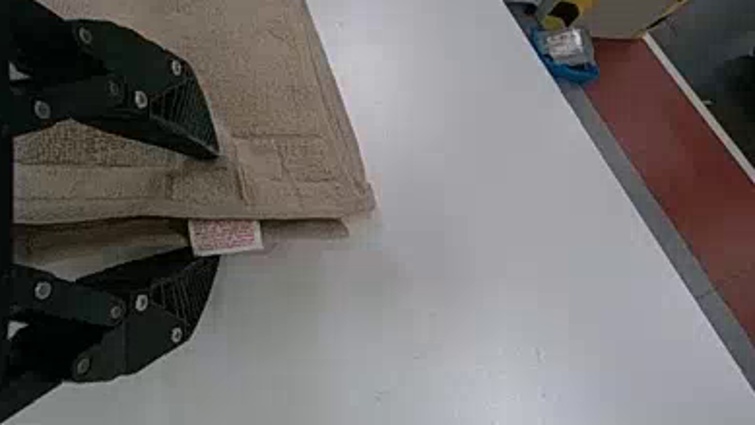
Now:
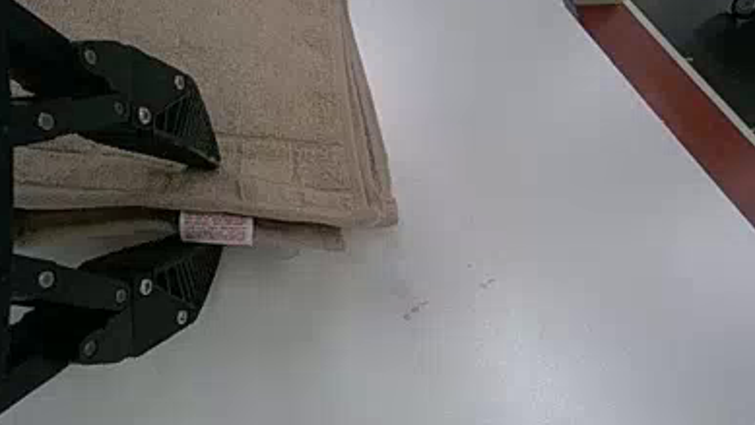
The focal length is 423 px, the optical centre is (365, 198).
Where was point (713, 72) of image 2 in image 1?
[729, 117]
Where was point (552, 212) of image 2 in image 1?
[492, 367]
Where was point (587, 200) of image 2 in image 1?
[541, 348]
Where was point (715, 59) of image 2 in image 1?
[732, 103]
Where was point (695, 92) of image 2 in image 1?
[709, 136]
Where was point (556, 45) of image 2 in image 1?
[536, 131]
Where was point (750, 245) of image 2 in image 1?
[740, 404]
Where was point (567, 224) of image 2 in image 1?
[510, 384]
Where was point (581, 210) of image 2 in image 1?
[531, 362]
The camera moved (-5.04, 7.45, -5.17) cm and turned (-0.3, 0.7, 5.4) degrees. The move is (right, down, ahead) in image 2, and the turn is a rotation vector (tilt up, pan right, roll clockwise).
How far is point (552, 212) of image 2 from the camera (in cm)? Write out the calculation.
In image 1: (492, 367)
Lens distortion: small
With the camera's turn undone = (492, 367) rotated by (0.3, -0.7, -5.4) degrees = (501, 351)
Disparity in y = 351 - 212 = 139 px
Pixels from centre = 351 - 198 = 153 px
Depth = (focal length * move down - pixels from centre * move ahead) / disparity = (423 * 7.45 - 153 * (-5.17)) / 139 = (3151.35 - (-791.01)) / 139 = 3942.36 / 139 = 28.4 cm
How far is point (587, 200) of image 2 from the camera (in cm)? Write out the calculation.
In image 1: (541, 348)
Lens distortion: small
With the camera's turn undone = (541, 348) rotated by (0.3, -0.7, -5.4) degrees = (548, 328)
Disparity in y = 328 - 200 = 128 px
Pixels from centre = 328 - 198 = 130 px
Depth = (focal length * move down - pixels from centre * move ahead) / disparity = (423 * 7.45 - 130 * (-5.17)) / 128 = (3151.35 - (-672.1)) / 128 = 3823.45 / 128 = 29.9 cm
